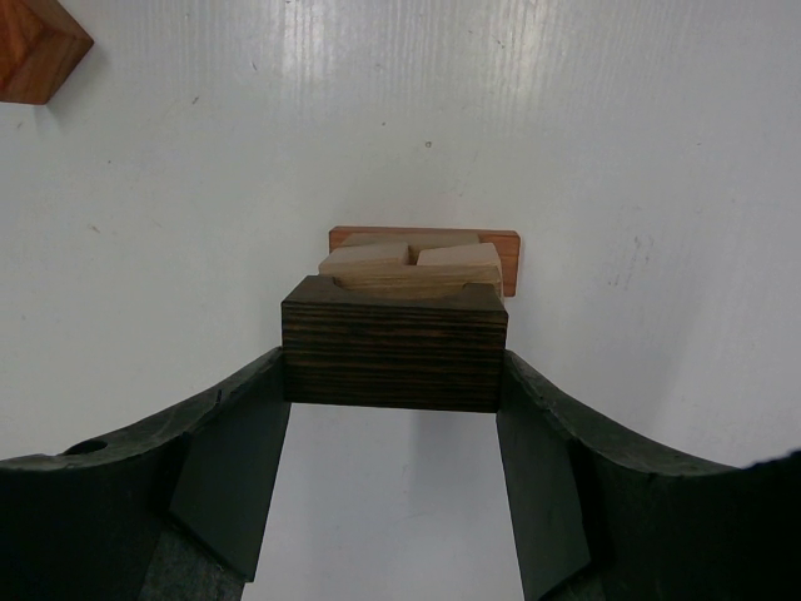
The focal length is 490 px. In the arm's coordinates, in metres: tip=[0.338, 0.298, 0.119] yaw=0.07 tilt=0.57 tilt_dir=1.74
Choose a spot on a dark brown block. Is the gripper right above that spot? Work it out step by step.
Dark brown block: pixel (394, 357)
Where the gripper would land: (392, 358)
Error right in the picture ≈ 0.002 m
Error up in the picture ≈ 0.007 m
Picture right, in the arm's axes = (cos(yaw), sin(yaw)) = (cos(0.07), sin(0.07)) = (0.998, 0.070)
Picture up, in the arm's axes = (-sin(yaw), cos(yaw)) = (-0.070, 0.998)
Move = error right × picture right + error up × picture up = 0.002 × (0.998, 0.070) + 0.007 × (-0.070, 0.998) = (0.002, 0.007) m
New position = tip + move = (0.338, 0.298) + (0.002, 0.007) = (0.340, 0.305) m
Length of the move = √(0.002² + 0.007²) = 0.007 m
Lined up (within 0.02 m)? 0.007 < 0.02, so yes
